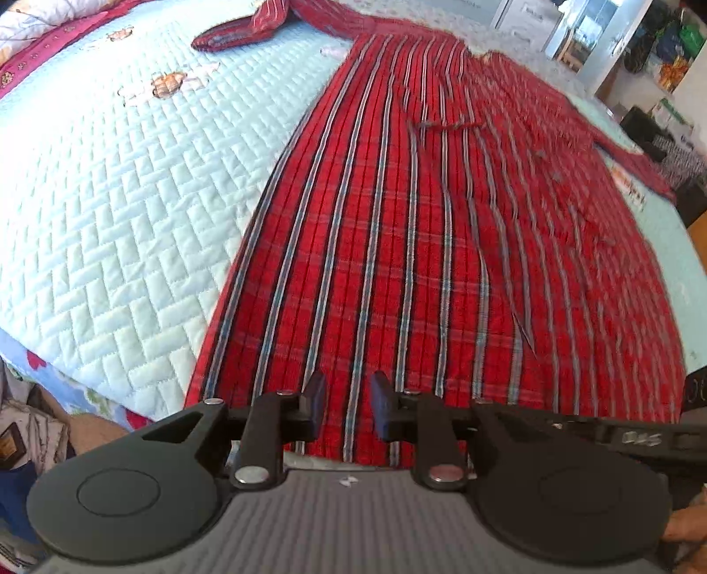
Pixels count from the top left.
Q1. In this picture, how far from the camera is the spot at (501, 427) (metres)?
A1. 0.075

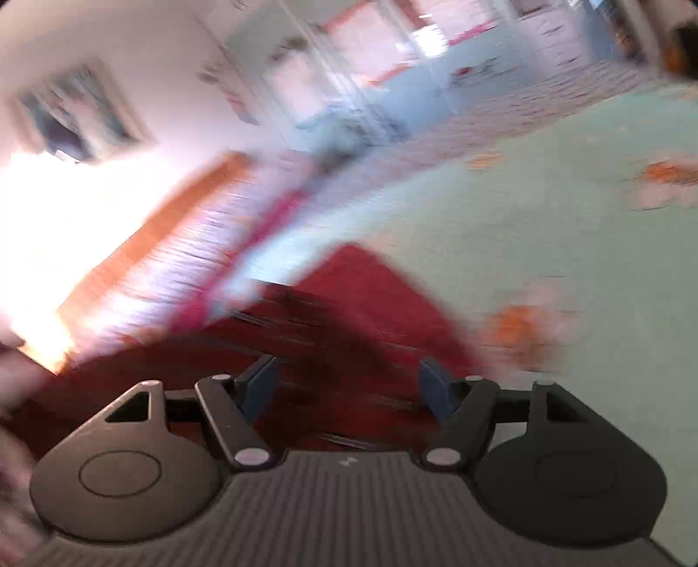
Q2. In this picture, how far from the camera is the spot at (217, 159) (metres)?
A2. 1.823

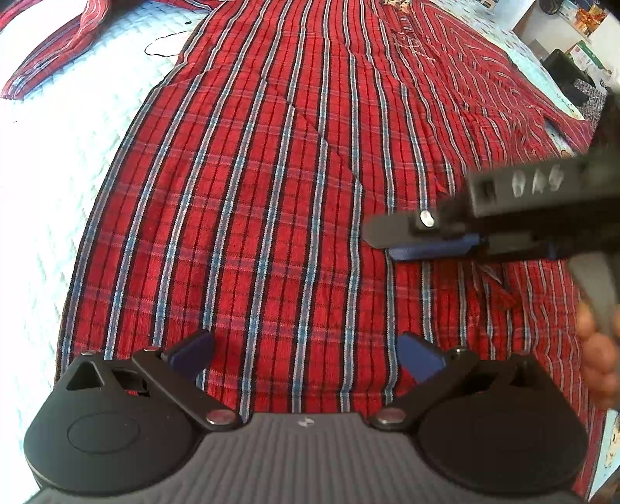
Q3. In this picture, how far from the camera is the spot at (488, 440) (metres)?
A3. 0.042

